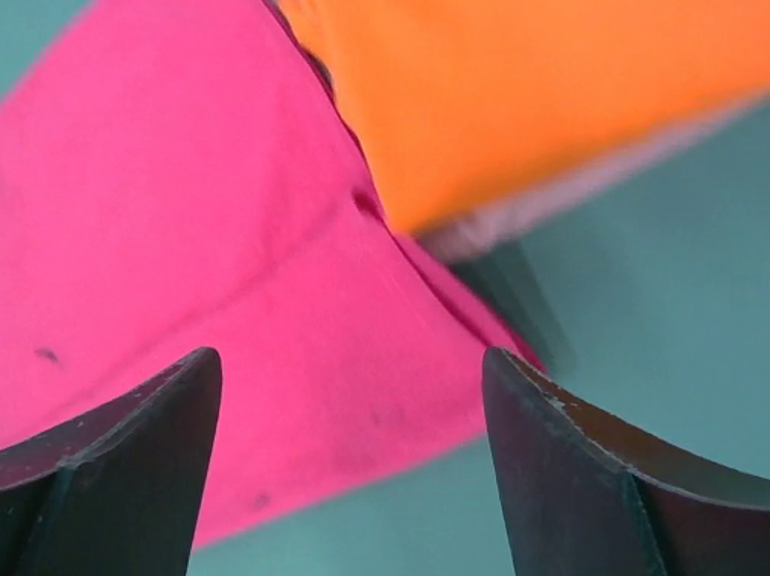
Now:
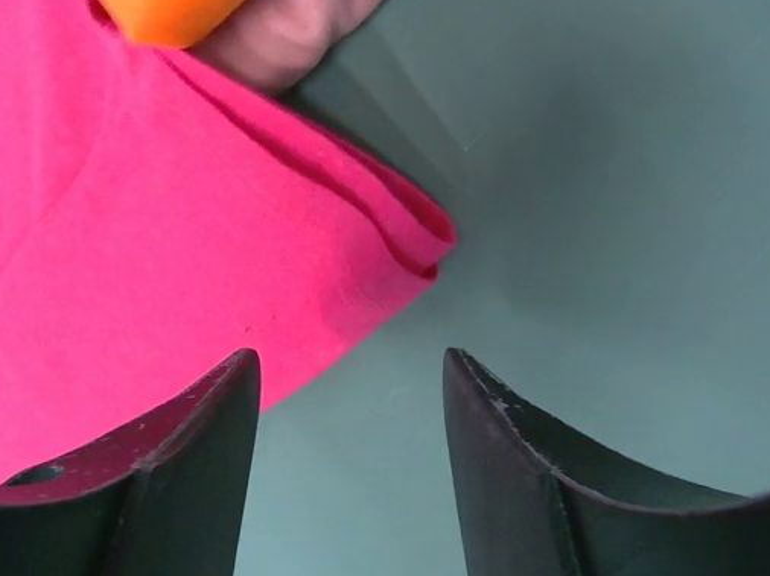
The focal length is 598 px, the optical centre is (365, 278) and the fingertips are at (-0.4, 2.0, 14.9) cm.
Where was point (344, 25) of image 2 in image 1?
[504, 238]
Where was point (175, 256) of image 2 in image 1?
[329, 356]
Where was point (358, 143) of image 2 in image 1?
[495, 311]
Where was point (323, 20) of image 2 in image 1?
[494, 234]
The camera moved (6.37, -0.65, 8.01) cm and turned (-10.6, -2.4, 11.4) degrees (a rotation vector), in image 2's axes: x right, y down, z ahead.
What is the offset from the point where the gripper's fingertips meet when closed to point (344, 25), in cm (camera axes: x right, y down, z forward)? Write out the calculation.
Same point in image 1: (504, 238)
Lens distortion: small
Without the rotation = (504, 238) rotated by (10.6, 2.4, -11.4) degrees = (513, 93)
Shift in x = 513 − 344 = 169 px
Pixels from centre = 513 − 365 = 148 px
Depth = (focal length × move right − pixels from centre × move ahead) / shift = (598 × 6.37 − 148 × 8.01) / 169 = (3809.26 − 1185.48) / 169 = 2623.78 / 169 = 15.5 cm
Right of the camera = (x − centre x) × depth / focal length = (344 − 365) × 15.5 / 598 = -0.5 cm
Down from the camera = (y − centre y) × depth / focal length = (25 − 278) × 15.5 / 598 = -6.6 cm
From the fingertips = (right, down, depth) − fingertips = (-0.5, -6.6, 15.5) − (-0.4, 2.0, 14.9) = (-0.1, -8.6, 0.6) cm
Between the fingers? no
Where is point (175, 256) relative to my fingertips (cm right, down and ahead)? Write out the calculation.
Same point in image 1: (329, 356)
Lens distortion: small
Without the rotation = (329, 356) rotated by (10.6, 2.4, -11.4) degrees = (359, 249)
Shift in x = 359 − 175 = 184 px
Pixels from centre = 359 − 365 = -6 px
Depth = (focal length × move right − pixels from centre × move ahead) / shift = (598 × 6.37 − (-6) × 8.01) / 184 = (3809.26 − (-48.06)) / 184 = 3857.32 / 184 = 21.0 cm
Right of the camera = (x − centre x) × depth / focal length = (175 − 365) × 21.0 / 598 = -6.7 cm
Down from the camera = (y − centre y) × depth / focal length = (256 − 278) × 21.0 / 598 = -0.8 cm
From the fingertips = (right, down, depth) − fingertips = (-6.7, -0.8, 21.0) − (-0.4, 2.0, 14.9) = (-6.3, -2.8, 6.1) cm
Between the fingers? no
